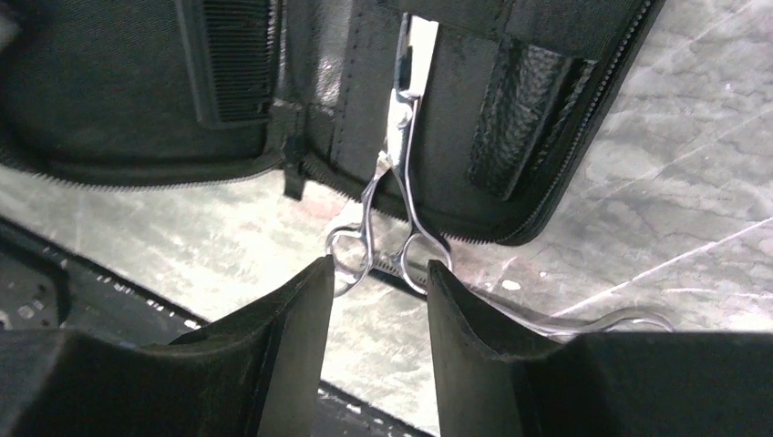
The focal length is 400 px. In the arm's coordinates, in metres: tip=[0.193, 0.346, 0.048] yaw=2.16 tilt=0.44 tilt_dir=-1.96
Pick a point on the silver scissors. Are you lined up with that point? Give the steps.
Silver scissors: at (417, 29)
Where the gripper would land: (400, 223)
Offset right in the image ≈ 0.006 m
Offset up in the image ≈ 0.080 m
Image right, in the arm's axes = (cos(yaw), sin(yaw)) = (cos(2.16), sin(2.16)) = (-0.556, 0.831)
Image up, in the arm's axes = (-sin(yaw), cos(yaw)) = (-0.831, -0.556)
Move = offset right × image right + offset up × image up = 0.006 × (-0.556, 0.831) + 0.080 × (-0.831, -0.556) = (-0.070, -0.039) m
Goal = tip + move = (0.193, 0.346) + (-0.070, -0.039) = (0.123, 0.307) m
Distance to move = √((-0.070)² + (-0.039)²) = 0.080 m
Lined up (within 0.02 m)? 0.080 ≥ 0.02, so no
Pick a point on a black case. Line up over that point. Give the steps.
Black case: at (165, 93)
Where the gripper would land: (400, 223)
Offset right in the image ≈ -0.075 m
Offset up in the image ≈ 0.061 m
Image right, in the arm's axes = (cos(yaw), sin(yaw)) = (cos(2.16), sin(2.16)) = (-0.556, 0.831)
Image up, in the arm's axes = (-sin(yaw), cos(yaw)) = (-0.831, -0.556)
Move = offset right × image right + offset up × image up = -0.075 × (-0.556, 0.831) + 0.061 × (-0.831, -0.556) = (-0.009, -0.096) m
Goal = tip + move = (0.193, 0.346) + (-0.009, -0.096) = (0.184, 0.250) m
Distance to move = √((-0.009)² + (-0.096)²) = 0.096 m
Lined up before moving (within 0.02 m)? 0.096 ≥ 0.02, so no
